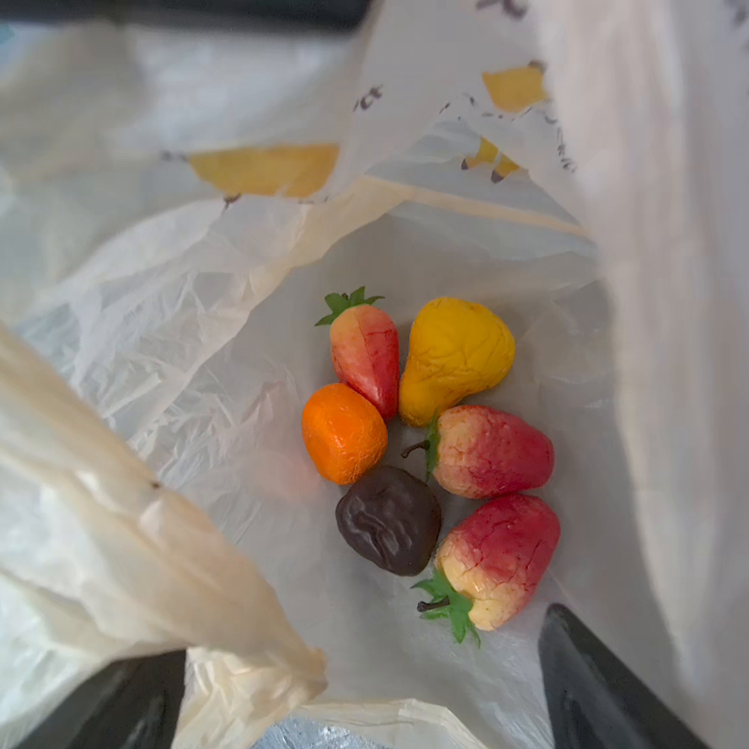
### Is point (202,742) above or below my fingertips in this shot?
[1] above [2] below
2

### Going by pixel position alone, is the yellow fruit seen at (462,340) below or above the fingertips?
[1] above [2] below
1

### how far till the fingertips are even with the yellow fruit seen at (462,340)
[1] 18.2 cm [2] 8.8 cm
1

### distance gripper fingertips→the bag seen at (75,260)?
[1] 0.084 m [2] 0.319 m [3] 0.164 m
1

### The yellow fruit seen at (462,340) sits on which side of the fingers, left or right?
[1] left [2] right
2

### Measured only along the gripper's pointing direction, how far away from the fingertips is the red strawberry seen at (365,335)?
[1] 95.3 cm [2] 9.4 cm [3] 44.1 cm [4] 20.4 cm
4

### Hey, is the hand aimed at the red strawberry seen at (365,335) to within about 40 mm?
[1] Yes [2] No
1

